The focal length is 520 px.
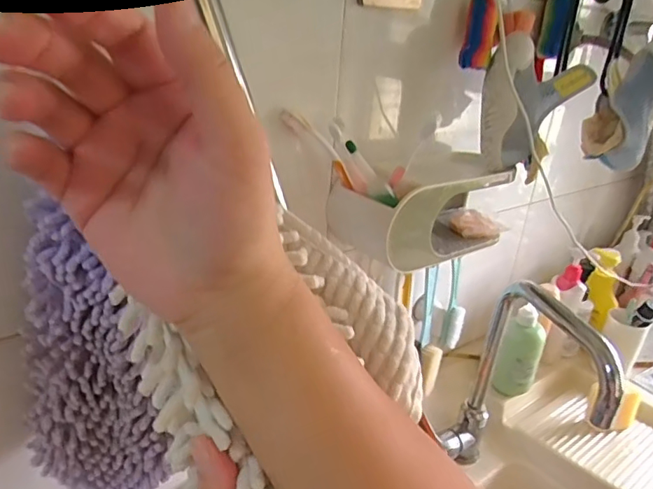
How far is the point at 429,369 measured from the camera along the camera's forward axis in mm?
740

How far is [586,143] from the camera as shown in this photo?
693mm

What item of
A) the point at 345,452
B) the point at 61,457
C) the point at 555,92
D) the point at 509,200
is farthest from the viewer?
the point at 509,200

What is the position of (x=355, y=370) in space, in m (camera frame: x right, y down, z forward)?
(0.013, 0.055, 0.219)

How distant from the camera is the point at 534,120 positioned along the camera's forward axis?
0.596 metres

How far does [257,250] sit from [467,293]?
0.782m

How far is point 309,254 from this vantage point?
0.284m

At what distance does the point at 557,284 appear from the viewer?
90.4cm

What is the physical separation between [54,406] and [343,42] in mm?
424

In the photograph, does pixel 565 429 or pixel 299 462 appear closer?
pixel 299 462

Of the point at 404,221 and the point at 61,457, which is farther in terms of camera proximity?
the point at 404,221

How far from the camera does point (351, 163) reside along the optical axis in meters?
0.544

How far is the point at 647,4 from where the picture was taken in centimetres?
78.6

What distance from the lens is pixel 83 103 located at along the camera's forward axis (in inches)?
7.92

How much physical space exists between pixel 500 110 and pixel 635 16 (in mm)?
390

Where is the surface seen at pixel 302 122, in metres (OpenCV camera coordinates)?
(-0.024, -0.119, 0.520)

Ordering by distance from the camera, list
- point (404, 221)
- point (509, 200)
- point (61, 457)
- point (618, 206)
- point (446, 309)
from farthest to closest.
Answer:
point (509, 200) > point (618, 206) > point (446, 309) > point (404, 221) > point (61, 457)

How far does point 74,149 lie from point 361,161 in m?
0.361

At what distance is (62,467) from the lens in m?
0.430

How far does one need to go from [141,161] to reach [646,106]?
649 mm

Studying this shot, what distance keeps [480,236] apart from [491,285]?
29.3 cm

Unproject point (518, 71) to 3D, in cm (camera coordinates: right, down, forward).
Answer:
(21.3, -19.1, 58.5)

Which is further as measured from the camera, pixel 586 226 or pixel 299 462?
pixel 586 226
